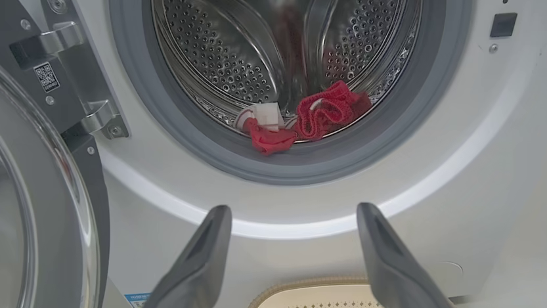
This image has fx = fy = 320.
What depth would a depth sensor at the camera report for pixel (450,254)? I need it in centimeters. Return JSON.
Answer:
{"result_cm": 44.6}
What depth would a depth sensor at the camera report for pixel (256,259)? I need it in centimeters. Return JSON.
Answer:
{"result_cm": 44.7}
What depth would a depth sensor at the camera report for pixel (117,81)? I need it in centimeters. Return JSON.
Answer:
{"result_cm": 32.5}
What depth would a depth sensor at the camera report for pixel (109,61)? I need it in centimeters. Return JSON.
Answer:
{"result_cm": 31.3}
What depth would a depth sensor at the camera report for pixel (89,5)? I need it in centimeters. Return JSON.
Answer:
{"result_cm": 28.6}
